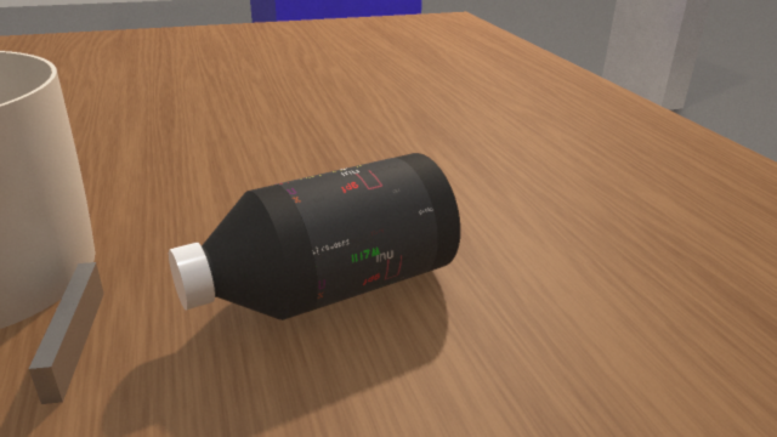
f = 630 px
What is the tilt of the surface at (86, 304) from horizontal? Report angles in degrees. 90 degrees.
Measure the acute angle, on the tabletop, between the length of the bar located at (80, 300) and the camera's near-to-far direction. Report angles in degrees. 10 degrees.
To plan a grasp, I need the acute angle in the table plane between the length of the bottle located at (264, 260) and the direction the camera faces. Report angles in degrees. 59 degrees.
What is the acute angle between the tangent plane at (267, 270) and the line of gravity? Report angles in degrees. 16 degrees.
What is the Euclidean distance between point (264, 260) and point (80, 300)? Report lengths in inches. 3.8 in.
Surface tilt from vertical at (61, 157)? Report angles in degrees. 1 degree.
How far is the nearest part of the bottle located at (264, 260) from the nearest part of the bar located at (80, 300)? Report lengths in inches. 1.7 in.
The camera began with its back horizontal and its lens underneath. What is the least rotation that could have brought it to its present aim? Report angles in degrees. 60 degrees.
